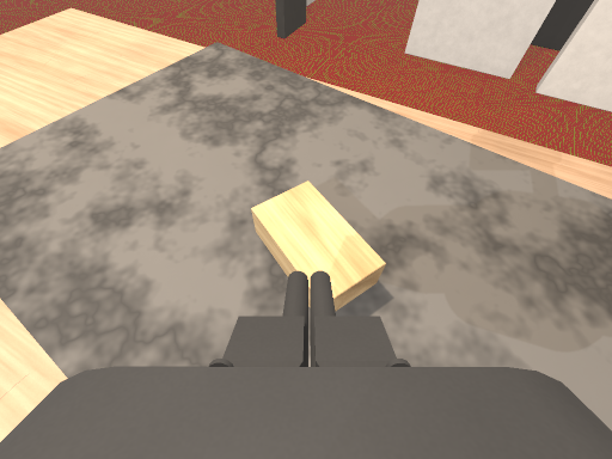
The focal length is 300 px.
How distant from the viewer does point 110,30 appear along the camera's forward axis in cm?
41.9

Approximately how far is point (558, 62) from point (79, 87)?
2.48m

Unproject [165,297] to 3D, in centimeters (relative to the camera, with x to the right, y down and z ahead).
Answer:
(-9.2, 4.4, 19.4)

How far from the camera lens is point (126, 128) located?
29.3 cm

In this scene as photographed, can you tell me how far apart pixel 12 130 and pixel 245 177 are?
241 millimetres

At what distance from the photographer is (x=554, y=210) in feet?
0.80

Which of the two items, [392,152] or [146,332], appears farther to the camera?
[392,152]

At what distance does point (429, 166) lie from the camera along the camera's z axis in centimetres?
27.0

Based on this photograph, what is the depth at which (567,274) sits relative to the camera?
8.23 inches

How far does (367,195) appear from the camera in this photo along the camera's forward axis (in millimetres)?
248

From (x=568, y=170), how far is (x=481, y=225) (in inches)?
4.77

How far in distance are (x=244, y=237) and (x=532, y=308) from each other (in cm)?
20.2

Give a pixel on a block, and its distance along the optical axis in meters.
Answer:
(317, 242), 0.186 meters

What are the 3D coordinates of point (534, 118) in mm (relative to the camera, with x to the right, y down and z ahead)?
(1395, -674, 1804)

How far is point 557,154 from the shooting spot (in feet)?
0.93

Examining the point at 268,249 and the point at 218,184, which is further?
the point at 218,184

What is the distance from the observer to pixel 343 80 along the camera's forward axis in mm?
2016

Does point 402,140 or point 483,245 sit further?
point 402,140
